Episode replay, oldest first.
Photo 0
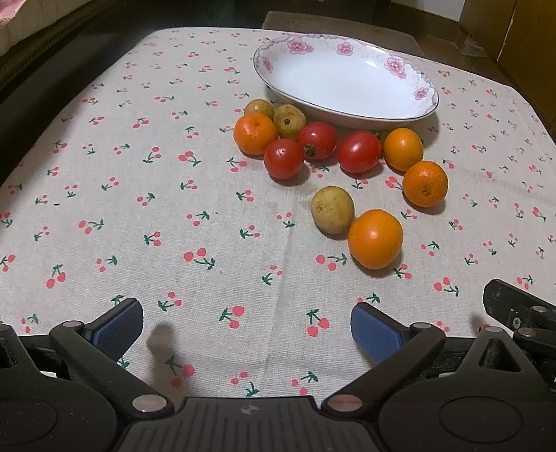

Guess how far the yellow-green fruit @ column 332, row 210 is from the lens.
roughly 19.7 cm
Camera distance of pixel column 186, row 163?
roughly 23.8 cm
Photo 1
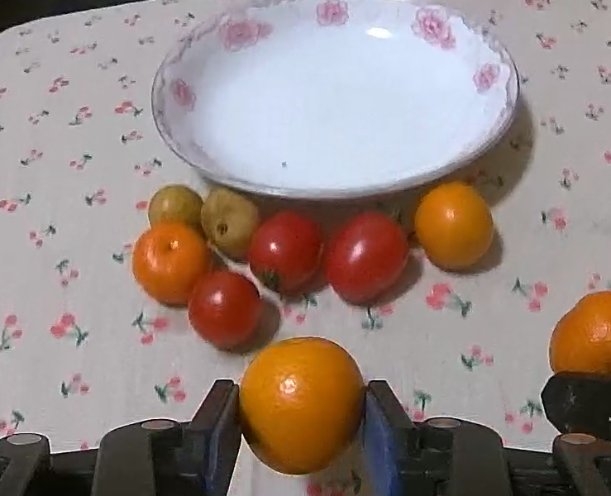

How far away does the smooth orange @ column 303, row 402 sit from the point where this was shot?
roughly 13.6 cm
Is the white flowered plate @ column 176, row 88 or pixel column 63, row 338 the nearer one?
pixel column 63, row 338
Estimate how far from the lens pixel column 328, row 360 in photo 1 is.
roughly 14.2 cm
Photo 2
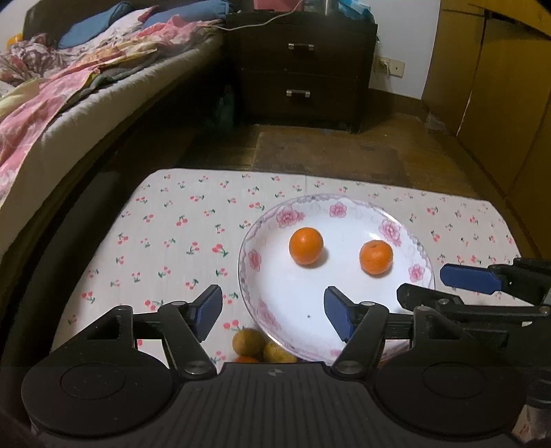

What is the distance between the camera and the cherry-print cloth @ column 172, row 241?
roughly 27.2 cm
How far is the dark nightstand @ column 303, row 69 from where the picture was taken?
roughly 82.4 cm
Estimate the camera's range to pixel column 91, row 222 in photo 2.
roughly 27.0 cm
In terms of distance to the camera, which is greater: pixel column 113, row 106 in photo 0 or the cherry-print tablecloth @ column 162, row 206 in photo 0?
pixel column 113, row 106 in photo 0
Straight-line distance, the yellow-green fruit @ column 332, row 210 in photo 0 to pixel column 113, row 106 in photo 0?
roughly 23.0 cm
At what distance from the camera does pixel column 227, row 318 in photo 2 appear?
roughly 21.7 cm
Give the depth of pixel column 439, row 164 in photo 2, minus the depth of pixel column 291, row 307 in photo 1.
66.2 cm
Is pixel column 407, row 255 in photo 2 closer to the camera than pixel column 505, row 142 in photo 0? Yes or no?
yes
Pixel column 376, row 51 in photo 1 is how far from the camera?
roughly 35.0 cm
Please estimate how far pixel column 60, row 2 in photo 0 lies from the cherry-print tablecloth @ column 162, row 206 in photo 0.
roughly 27.9 cm
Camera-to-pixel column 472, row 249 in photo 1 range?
roughly 24.3 cm
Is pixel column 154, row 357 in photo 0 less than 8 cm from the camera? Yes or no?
no
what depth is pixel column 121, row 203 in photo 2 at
roughly 32.9 cm
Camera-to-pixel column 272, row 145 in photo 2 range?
roughly 44.0 cm
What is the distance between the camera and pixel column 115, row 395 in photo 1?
roughly 22.9 cm
